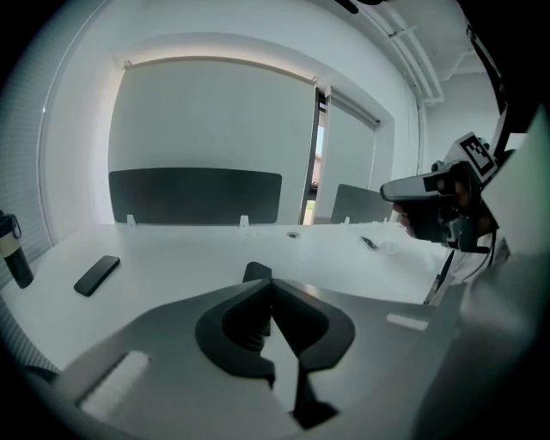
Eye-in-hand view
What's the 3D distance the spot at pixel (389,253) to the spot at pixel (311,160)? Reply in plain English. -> In the real scene, the spot at pixel (389,253) and the spot at pixel (311,160) are separated by 74.7cm, point to point.
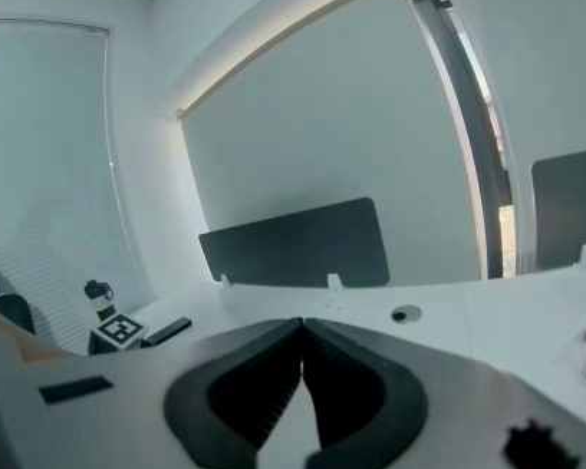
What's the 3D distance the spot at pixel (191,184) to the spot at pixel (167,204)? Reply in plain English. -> In the real scene, the spot at pixel (191,184) and the spot at pixel (167,204) are separated by 19.9cm, point to point.
